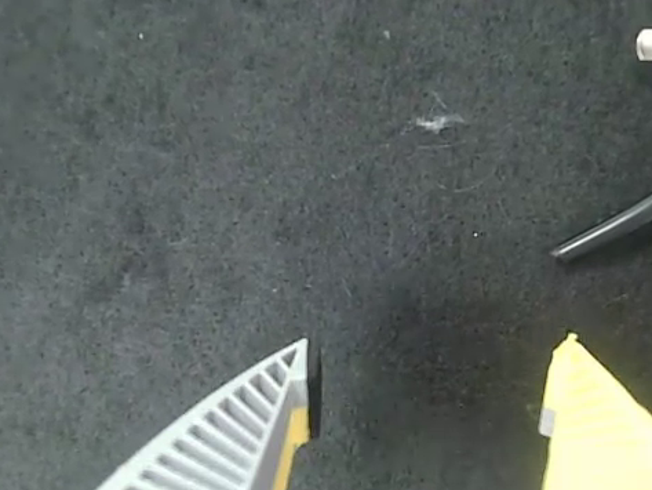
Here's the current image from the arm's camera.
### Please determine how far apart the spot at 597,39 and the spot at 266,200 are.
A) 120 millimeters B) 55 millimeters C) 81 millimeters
C

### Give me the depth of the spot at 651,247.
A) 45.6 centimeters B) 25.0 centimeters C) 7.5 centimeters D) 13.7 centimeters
D

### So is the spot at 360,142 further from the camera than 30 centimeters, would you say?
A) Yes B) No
B

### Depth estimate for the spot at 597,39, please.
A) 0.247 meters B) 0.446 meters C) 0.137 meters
C

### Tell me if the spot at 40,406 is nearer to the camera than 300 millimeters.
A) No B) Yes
B

